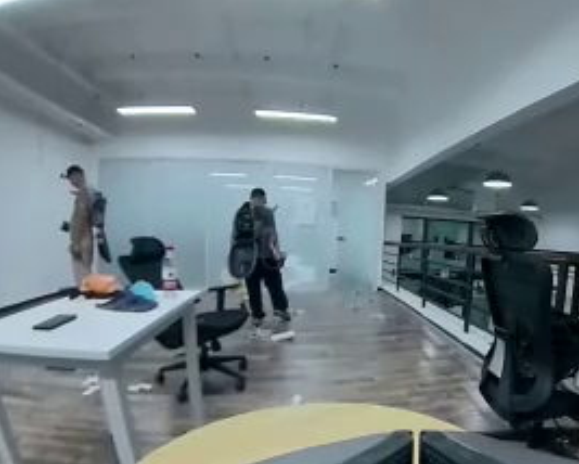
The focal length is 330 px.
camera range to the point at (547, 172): 15.3 ft.
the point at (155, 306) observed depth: 4.4 ft.
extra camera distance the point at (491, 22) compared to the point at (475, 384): 2.0 ft.
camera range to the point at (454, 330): 9.9 ft.
